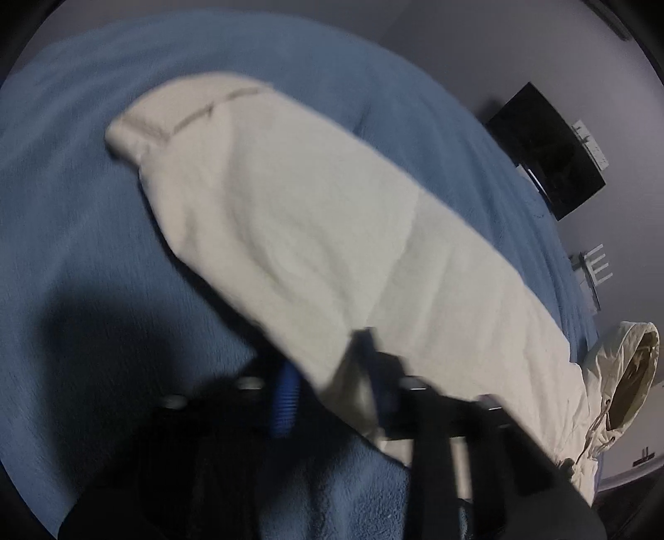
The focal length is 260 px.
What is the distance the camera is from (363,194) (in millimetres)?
156

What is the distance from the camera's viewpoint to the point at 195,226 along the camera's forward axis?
0.340 feet

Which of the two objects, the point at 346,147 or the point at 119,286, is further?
the point at 346,147

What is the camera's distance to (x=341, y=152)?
0.162 metres

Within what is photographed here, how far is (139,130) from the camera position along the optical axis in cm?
10.2

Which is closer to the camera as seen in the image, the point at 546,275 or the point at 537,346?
the point at 537,346

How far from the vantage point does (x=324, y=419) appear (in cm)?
10.8

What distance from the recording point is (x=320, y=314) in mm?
114

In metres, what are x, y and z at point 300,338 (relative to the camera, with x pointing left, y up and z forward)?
(0.013, -0.027, 0.105)

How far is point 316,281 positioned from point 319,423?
2.70 inches

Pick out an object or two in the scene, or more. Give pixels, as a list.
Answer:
- blanket [83,208]
- black screen [548,150]

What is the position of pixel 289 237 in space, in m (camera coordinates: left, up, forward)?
(0.020, 0.018, 0.121)

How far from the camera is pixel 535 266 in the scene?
0.308 meters

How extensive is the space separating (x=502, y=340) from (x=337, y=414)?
151mm

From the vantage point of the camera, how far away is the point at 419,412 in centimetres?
6.9

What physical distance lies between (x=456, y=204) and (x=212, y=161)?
0.235 metres

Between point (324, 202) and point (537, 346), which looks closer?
point (324, 202)

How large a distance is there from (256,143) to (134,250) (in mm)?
91
